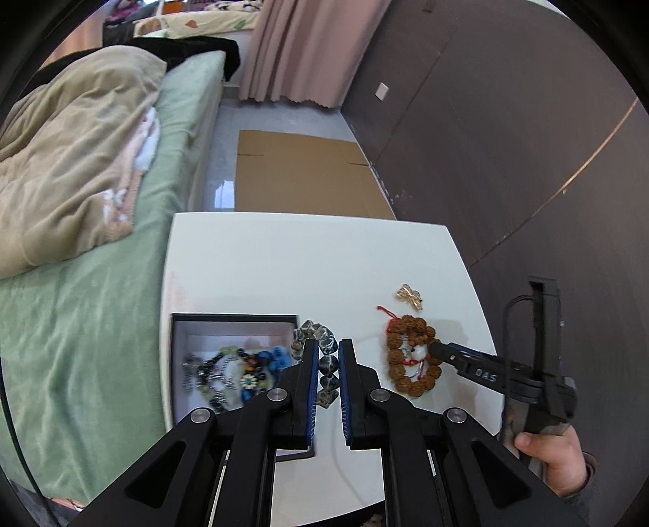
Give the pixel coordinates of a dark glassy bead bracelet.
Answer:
(322, 349)

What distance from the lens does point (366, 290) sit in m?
0.302

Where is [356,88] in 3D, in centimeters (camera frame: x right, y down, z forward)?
(19.2, -124.0, 123.6)

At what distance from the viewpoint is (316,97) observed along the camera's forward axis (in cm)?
129.9

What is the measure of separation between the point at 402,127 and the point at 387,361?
1.077 metres

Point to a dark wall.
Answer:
[527,142]

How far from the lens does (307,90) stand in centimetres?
124.7

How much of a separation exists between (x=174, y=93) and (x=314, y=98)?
1.180 m

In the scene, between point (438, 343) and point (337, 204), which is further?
point (337, 204)

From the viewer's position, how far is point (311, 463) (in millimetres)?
191

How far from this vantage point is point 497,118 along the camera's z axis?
0.517m

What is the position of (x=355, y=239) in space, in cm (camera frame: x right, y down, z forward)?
(3.9, -5.7, 33.4)

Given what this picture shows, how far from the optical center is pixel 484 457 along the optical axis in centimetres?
4.6

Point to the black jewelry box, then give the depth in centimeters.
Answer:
(233, 320), 18.6 centimeters

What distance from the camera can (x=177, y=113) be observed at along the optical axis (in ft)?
1.244

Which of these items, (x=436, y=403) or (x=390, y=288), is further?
(x=390, y=288)

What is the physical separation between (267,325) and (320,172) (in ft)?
3.344

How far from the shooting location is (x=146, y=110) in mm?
311

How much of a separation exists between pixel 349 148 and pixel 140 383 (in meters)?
1.407

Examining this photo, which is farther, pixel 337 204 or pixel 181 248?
pixel 337 204
